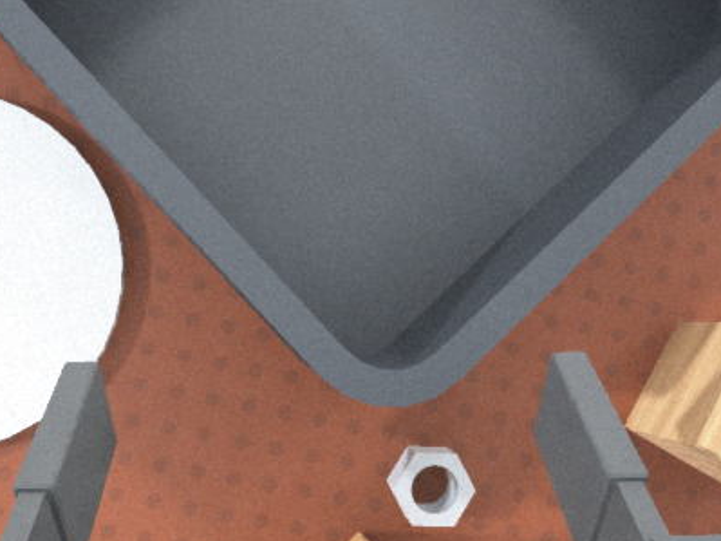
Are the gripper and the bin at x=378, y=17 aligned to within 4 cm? No
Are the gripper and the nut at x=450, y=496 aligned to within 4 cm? No
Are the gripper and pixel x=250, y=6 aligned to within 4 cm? No
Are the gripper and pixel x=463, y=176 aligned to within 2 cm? No
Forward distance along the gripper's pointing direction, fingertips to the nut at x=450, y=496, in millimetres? 19 mm
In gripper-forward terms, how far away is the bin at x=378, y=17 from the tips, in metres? 0.099 m
